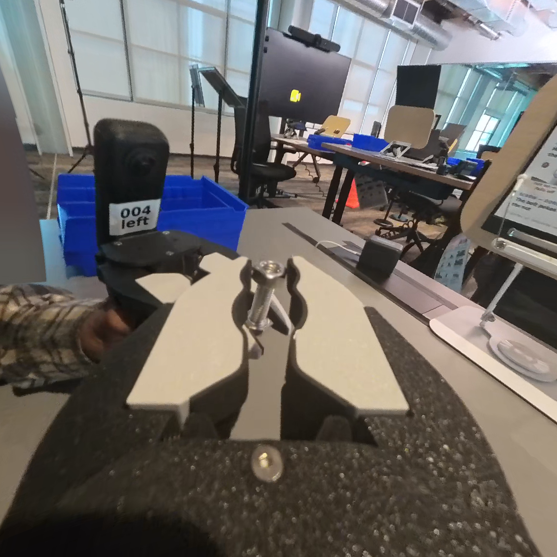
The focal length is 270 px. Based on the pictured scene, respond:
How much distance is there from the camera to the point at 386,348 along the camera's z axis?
79 mm

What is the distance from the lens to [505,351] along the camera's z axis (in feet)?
1.367

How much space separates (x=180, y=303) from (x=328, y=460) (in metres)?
0.066

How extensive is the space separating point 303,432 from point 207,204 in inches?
20.64

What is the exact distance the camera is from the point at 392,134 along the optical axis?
200.4cm

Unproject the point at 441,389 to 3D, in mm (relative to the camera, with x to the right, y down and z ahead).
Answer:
(41, 28, 69)

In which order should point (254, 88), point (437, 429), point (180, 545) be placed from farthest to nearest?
point (254, 88)
point (437, 429)
point (180, 545)

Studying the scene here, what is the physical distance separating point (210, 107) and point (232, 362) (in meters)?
5.591

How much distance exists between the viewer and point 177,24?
3.841 metres

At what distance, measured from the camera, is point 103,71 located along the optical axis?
363.3 centimetres

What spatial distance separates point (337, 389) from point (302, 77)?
4.929 meters

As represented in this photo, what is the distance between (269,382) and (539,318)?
1153mm

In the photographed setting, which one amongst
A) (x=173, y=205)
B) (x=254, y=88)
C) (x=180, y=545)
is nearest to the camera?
(x=180, y=545)

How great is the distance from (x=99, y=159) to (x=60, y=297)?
157 millimetres

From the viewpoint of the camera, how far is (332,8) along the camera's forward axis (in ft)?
16.051

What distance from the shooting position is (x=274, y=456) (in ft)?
0.166

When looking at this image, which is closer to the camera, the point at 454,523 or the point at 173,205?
the point at 454,523

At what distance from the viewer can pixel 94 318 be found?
0.209 m

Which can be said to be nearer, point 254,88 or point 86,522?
point 86,522

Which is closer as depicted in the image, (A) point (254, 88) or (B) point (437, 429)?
(B) point (437, 429)

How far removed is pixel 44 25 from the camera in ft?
9.734

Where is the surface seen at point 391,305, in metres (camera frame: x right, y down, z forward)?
(0.203, 0.051, 0.489)

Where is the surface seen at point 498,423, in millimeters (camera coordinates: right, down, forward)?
(256, 170, 318)
